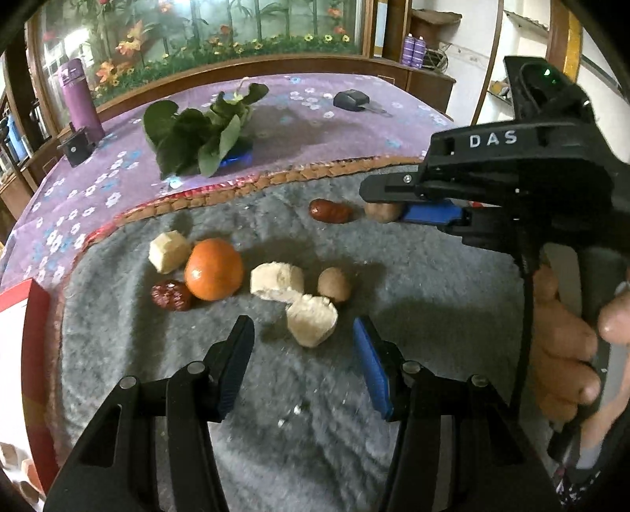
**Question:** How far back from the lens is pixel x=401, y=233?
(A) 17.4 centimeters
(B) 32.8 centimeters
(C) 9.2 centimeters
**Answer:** A

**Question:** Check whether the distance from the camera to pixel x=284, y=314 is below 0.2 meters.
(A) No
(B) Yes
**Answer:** B

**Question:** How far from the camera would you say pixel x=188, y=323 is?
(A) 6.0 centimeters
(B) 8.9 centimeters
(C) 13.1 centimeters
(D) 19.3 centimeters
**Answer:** C

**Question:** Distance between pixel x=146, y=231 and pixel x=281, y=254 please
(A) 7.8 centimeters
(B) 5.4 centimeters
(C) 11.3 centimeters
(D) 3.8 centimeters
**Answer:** C

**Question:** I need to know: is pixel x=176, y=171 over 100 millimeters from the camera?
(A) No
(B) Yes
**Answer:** B

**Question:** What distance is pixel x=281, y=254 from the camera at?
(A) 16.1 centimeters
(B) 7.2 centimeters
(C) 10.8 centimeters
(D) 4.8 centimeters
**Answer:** A

